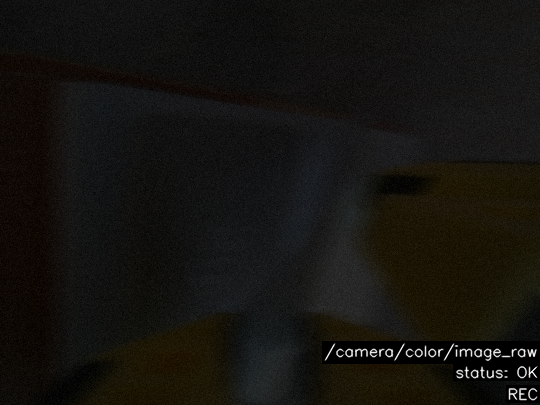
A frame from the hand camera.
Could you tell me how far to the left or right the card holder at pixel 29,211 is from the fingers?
Left by 1.9 inches
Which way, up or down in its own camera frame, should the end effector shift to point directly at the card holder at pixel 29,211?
Up
